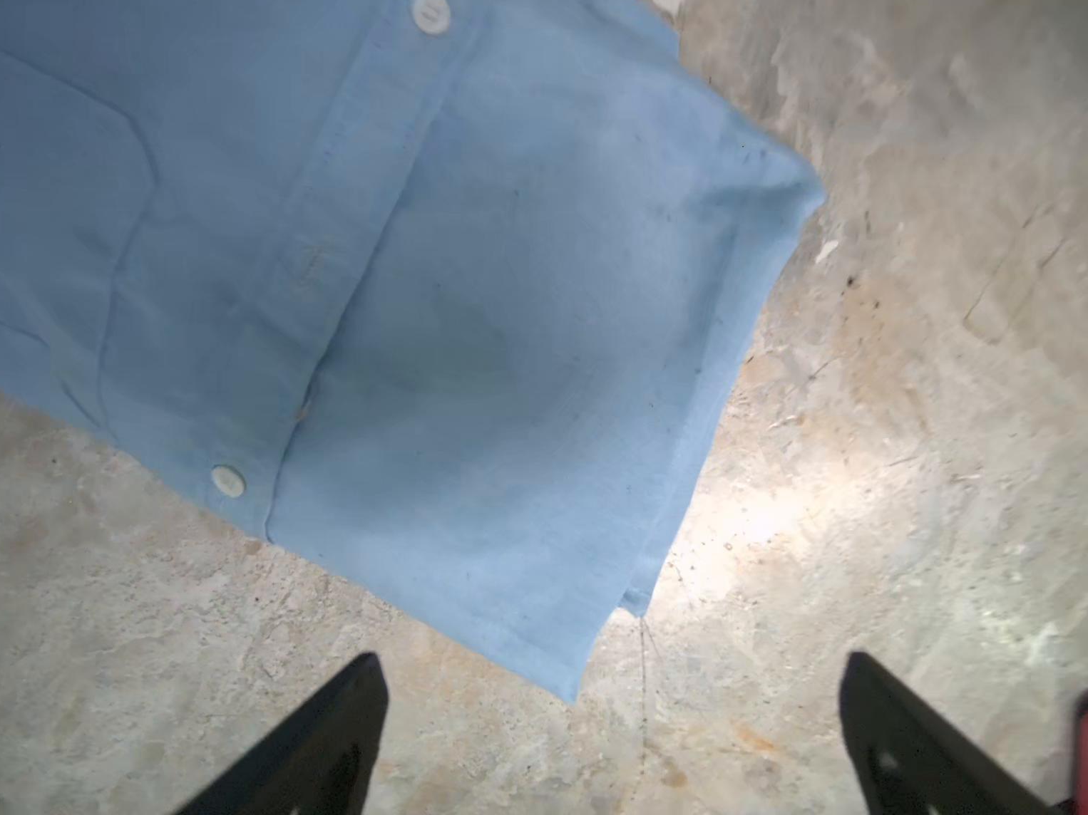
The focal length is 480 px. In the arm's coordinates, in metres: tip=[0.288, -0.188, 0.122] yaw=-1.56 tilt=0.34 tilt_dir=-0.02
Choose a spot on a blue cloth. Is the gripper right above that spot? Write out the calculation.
Blue cloth: at (380, 264)
Going straight down, the gripper lands at: (603, 516)
Error right in the picture ≈ -0.074 m
Error up in the picture ≈ 0.083 m
Picture right, in the arm's axes = (cos(yaw), sin(yaw)) = (cos(-1.56), sin(-1.56)) = (0.011, -1.000)
Picture up, in the arm's axes = (-sin(yaw), cos(yaw)) = (1.000, 0.011)
Move = error right × picture right + error up × picture up = -0.074 × (0.011, -1.000) + 0.083 × (1.000, 0.011) = (0.082, 0.075) m
Goal = tip + move = (0.288, -0.188) + (0.082, 0.075) = (0.370, -0.113) m
Distance to move = √(0.082² + 0.075²) = 0.111 m
Lined up (within 0.02 m)? 0.111 ≥ 0.02, so no
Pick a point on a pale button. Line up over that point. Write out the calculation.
Pale button: at (428, 8)
Going straight down, the gripper lands at: (603, 516)
Error right in the picture ≈ -0.054 m
Error up in the picture ≈ 0.155 m
Picture right, in the arm's axes = (cos(yaw), sin(yaw)) = (cos(-1.56), sin(-1.56)) = (0.011, -1.000)
Picture up, in the arm's axes = (-sin(yaw), cos(yaw)) = (1.000, 0.011)
Move = error right × picture right + error up × picture up = -0.054 × (0.011, -1.000) + 0.155 × (1.000, 0.011) = (0.154, 0.056) m
Goal = tip + move = (0.288, -0.188) + (0.154, 0.056) = (0.442, -0.132) m
Distance to move = √(0.154² + 0.056²) = 0.164 m
Lined up before the move (within 0.02 m)? 0.164 ≥ 0.02, so no
